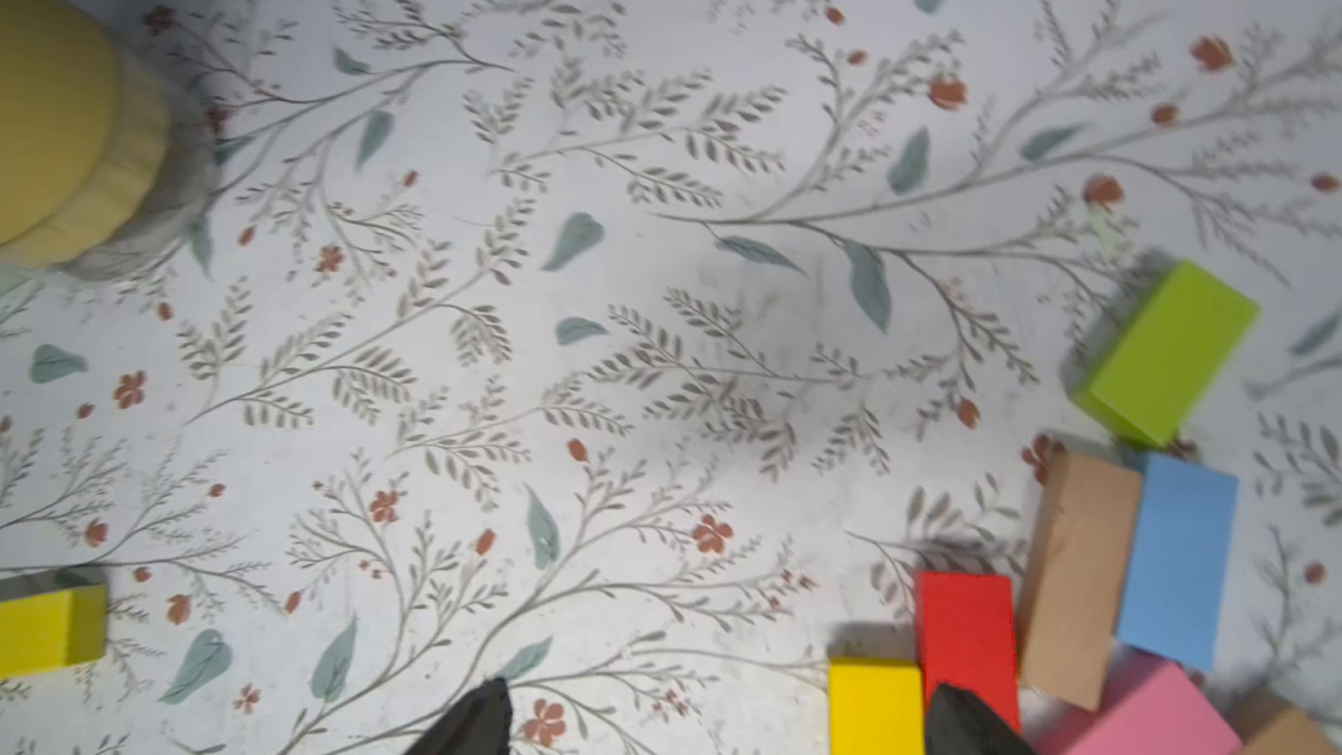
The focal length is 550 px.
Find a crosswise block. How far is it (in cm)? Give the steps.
Position in the image: (1152, 376)
Edges: (1112, 431), (1224, 284)
Size in pixels = sqrt((1224 - 1112)**2 + (431 - 284)**2) = 185 px
Actual size ~ 6.2 cm
Depth = focal length * actual size / size in pixels = 550 * 6.2 / 185 = 18.4 cm
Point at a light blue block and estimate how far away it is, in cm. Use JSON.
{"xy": [1168, 621], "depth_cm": 17.7}
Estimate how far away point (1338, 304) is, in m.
0.203
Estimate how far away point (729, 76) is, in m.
0.251
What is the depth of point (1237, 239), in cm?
21.1
